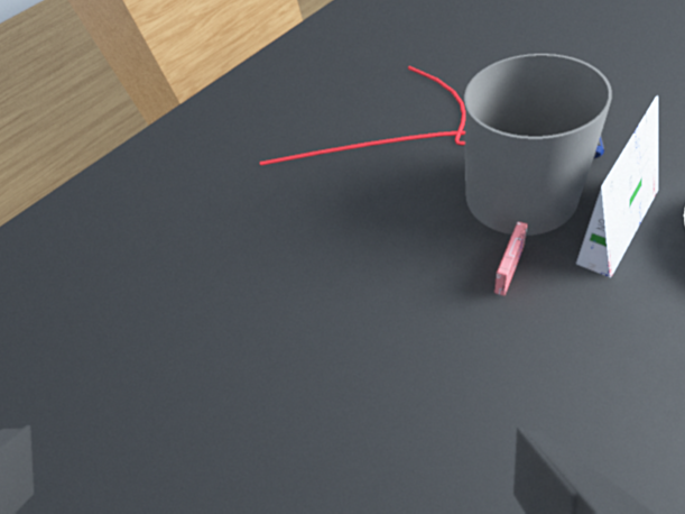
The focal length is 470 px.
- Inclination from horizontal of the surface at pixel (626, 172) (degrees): 74
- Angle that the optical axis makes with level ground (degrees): 52
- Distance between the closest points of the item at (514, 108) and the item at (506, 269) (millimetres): 10
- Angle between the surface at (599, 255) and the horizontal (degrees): 90
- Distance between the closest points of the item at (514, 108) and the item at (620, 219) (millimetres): 21
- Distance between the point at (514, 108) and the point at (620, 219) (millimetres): 138
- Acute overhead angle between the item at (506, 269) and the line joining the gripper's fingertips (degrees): 61
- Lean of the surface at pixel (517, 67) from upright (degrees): 0
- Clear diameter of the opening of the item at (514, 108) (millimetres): 101
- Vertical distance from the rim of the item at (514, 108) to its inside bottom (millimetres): 108
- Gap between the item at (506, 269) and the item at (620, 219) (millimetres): 44
